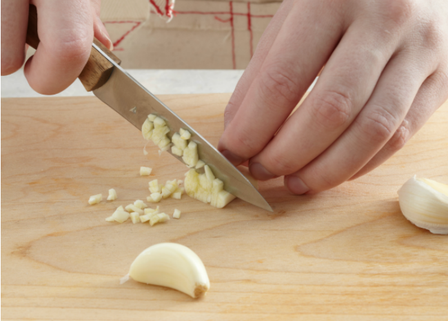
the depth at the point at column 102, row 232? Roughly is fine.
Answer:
~10 inches
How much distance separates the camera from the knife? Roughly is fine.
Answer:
~10 inches
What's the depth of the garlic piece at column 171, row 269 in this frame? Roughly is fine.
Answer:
~9 inches
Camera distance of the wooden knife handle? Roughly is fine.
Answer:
~10 inches
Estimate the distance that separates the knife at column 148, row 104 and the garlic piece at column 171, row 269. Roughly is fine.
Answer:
~3 inches
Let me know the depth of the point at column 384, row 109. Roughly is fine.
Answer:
~9 inches
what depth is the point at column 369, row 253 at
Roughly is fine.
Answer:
~10 inches
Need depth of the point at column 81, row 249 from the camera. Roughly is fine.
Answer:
~10 inches
